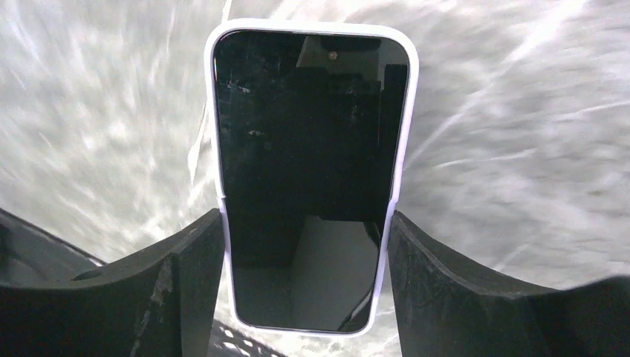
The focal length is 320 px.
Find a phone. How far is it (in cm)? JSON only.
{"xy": [311, 82], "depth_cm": 11.6}
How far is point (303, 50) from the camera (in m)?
0.11
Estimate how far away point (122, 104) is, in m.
0.21
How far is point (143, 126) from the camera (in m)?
0.21
